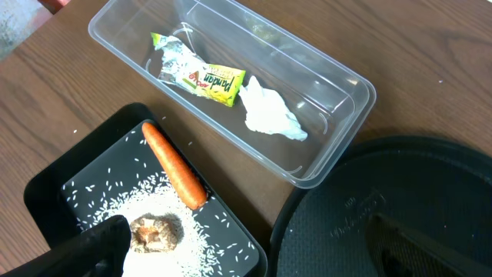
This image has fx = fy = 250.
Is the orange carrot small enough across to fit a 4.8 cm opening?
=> yes
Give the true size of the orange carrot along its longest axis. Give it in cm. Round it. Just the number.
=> 14
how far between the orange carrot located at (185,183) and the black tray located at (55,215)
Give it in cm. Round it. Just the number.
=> 18
